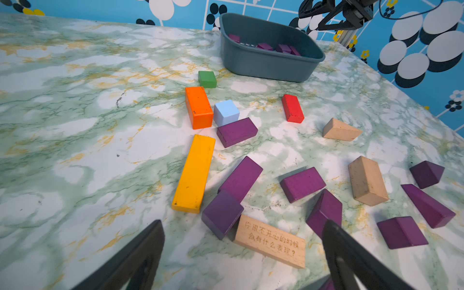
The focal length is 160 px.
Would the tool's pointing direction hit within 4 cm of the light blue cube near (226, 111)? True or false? true
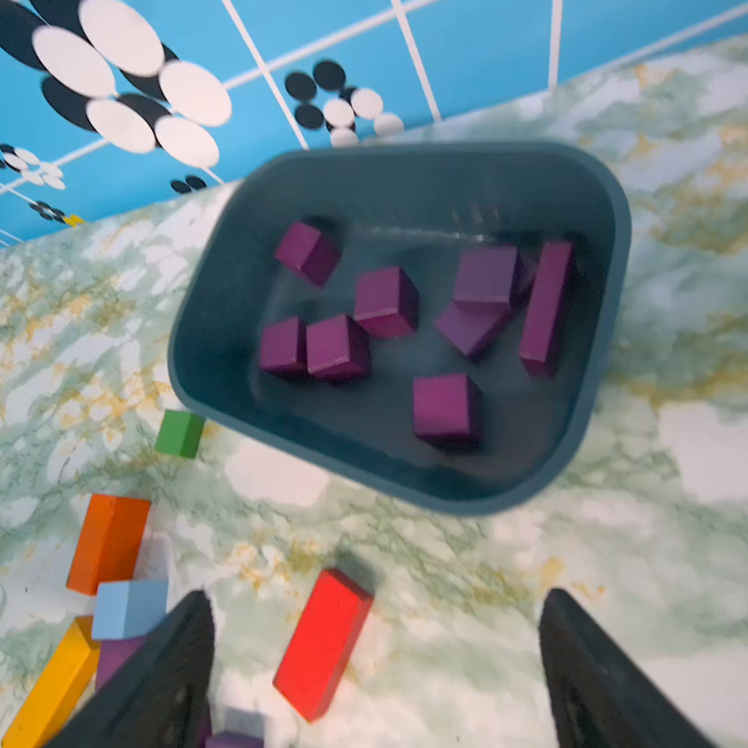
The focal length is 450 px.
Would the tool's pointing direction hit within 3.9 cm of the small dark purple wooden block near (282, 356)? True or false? false
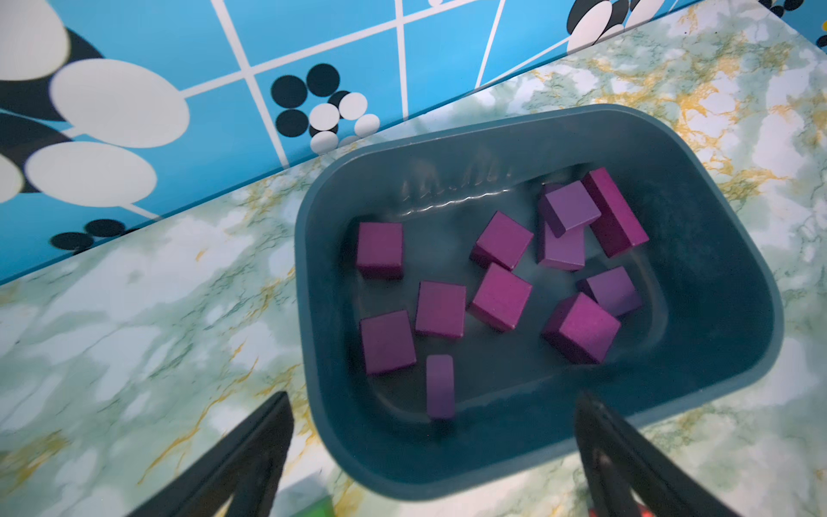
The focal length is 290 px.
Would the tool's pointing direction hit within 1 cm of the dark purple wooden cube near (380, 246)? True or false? false
